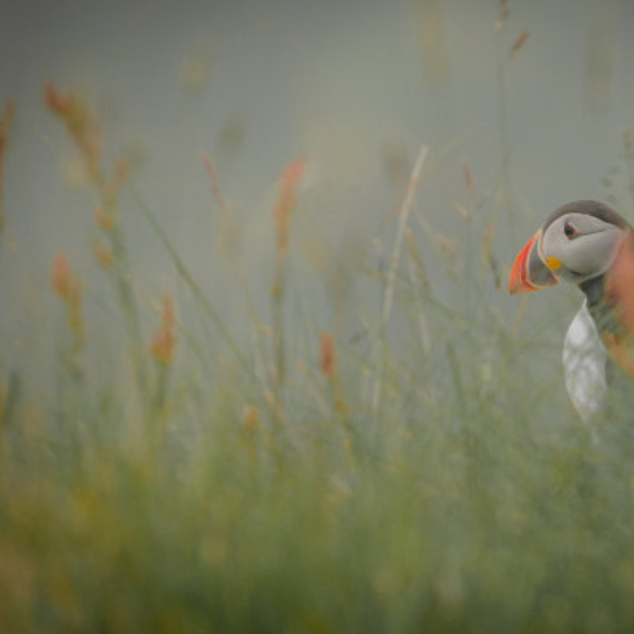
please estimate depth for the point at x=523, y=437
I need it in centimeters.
81.9 centimeters
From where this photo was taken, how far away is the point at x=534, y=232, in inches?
41.6 inches
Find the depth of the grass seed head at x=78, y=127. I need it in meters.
0.739 meters
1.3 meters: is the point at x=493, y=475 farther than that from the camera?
no
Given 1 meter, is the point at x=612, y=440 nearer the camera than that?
yes
